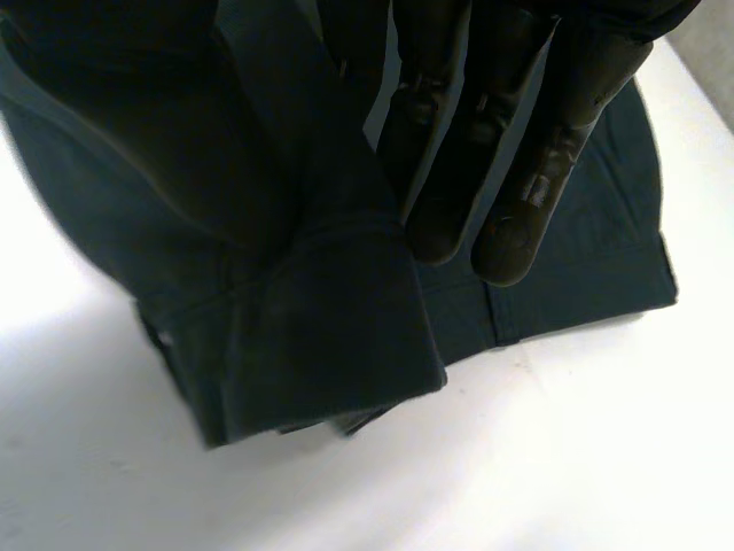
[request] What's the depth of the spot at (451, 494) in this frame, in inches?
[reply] ~8.0 inches
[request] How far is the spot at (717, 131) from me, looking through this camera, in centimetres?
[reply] ~56.0 centimetres
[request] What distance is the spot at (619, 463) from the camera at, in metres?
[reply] ~0.256 metres
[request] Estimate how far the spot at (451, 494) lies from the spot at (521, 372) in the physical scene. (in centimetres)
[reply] ~8.0 centimetres
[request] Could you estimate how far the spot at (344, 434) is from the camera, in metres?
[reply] ~0.191 metres
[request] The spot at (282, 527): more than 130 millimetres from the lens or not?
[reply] Yes
